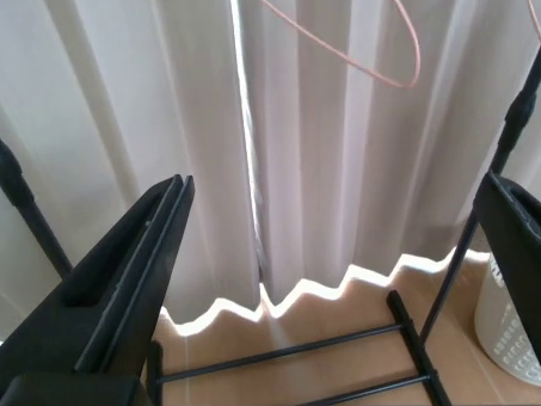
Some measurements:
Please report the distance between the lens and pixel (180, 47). 0.710 meters
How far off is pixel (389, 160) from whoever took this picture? 0.977 meters
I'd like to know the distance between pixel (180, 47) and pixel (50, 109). 0.259 meters
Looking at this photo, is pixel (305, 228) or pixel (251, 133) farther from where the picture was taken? Pixel (305, 228)
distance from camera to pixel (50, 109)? 0.736 meters
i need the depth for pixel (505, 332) 0.978 meters
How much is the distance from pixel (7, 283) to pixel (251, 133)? 0.730 meters
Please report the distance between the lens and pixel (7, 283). 1.025 meters
